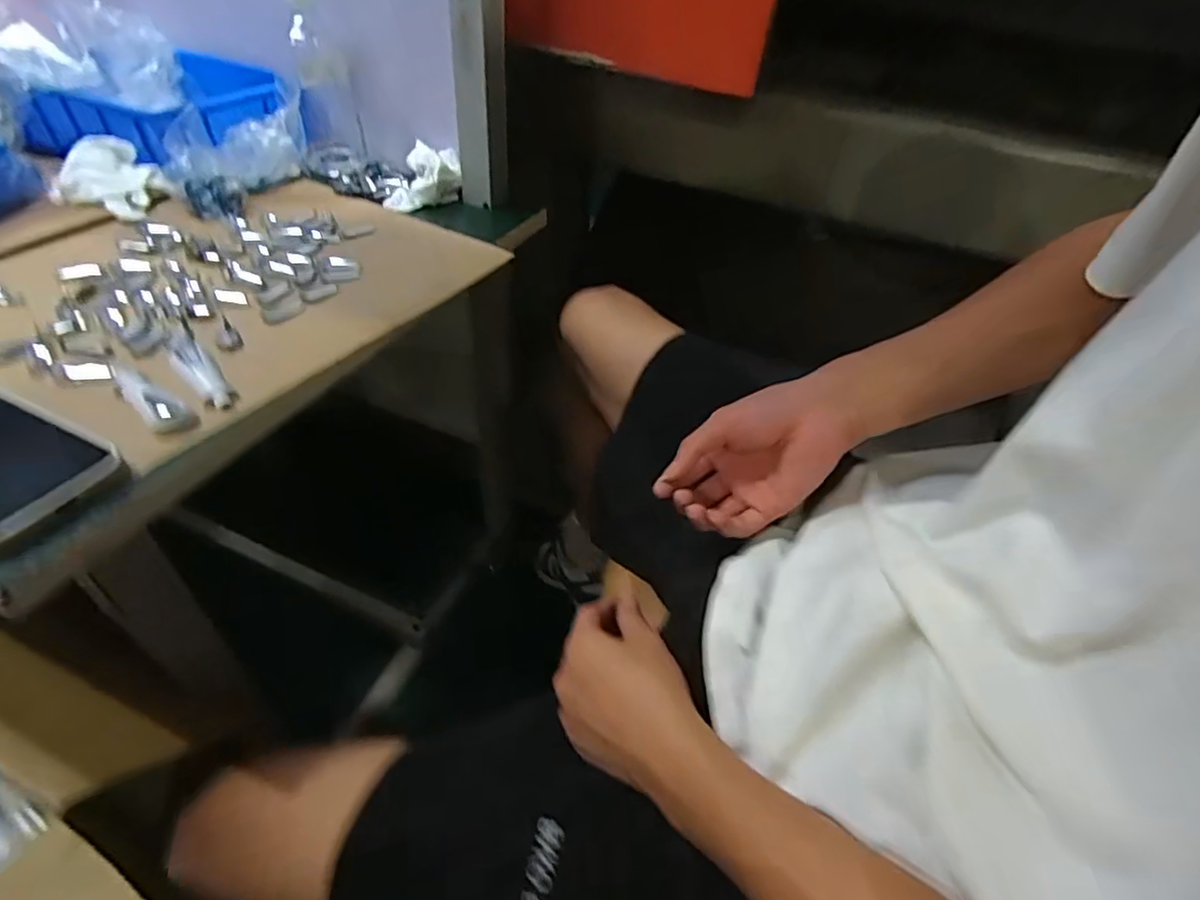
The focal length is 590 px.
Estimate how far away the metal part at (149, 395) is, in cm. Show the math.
Opposite edges: (110, 367), (195, 426)
Real span ≈ 7.1 cm
Apparent span = √((195 − 110)² + (426 − 367)²) = 103 px
Distance = focal length × real span ÷ apparent span = 590 × 7.1 ÷ 103 = 40.7 cm
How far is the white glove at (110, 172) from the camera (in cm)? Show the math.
Opposite edges: (61, 164), (171, 193)
Real span ≈ 11.8 cm
Apparent span = √((171 − 61)² + (193 − 164)²) = 114 px
Distance = focal length × real span ÷ apparent span = 590 × 11.8 ÷ 114 = 61.1 cm
